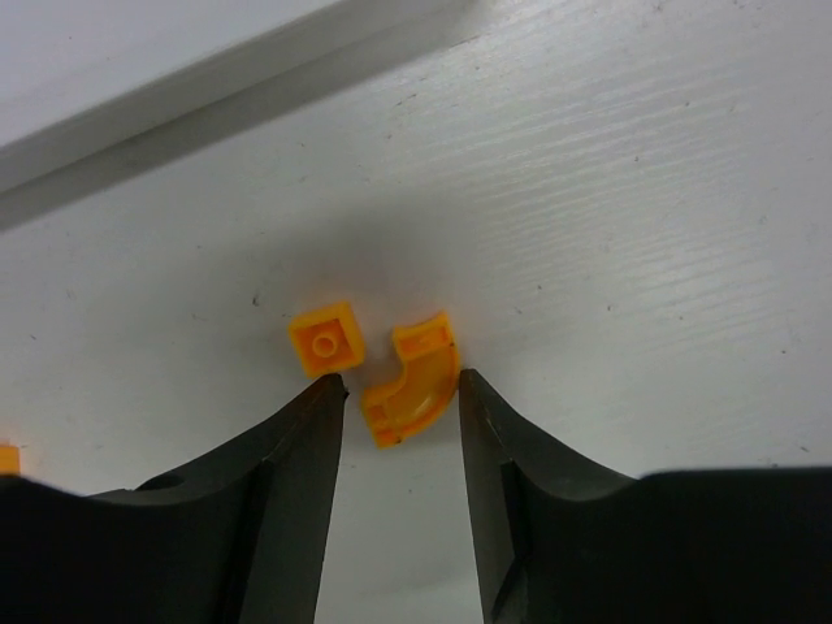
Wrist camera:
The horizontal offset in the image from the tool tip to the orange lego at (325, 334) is 0.02 m to the left.
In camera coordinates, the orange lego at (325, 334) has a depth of 0.14 m.
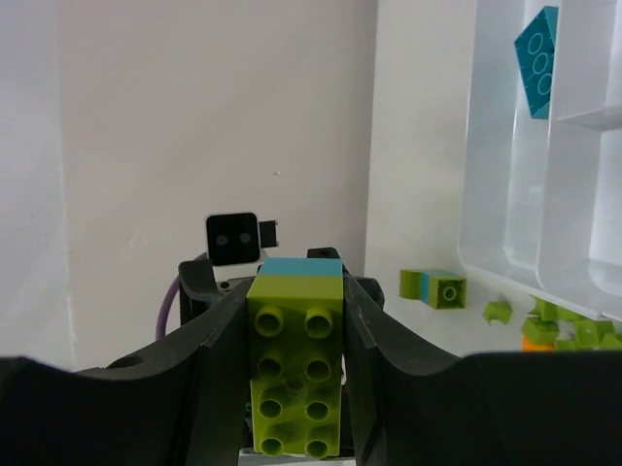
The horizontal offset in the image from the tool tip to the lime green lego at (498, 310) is 0.16 m to the right.
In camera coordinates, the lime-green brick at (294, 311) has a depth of 0.12 m.
